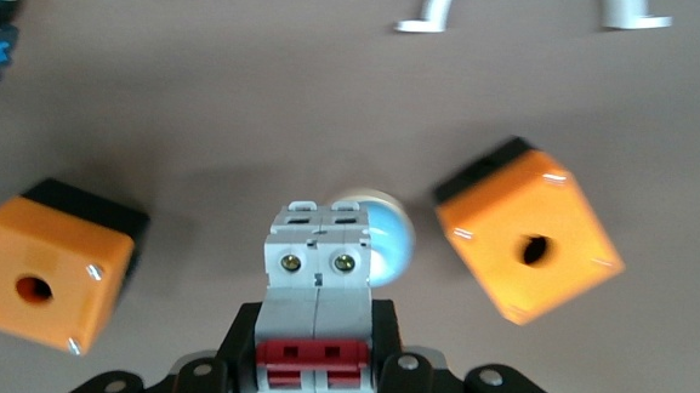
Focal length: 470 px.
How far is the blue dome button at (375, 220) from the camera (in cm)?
30.5
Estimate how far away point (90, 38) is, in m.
0.29
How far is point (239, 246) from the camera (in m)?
0.34
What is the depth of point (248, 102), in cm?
30.2
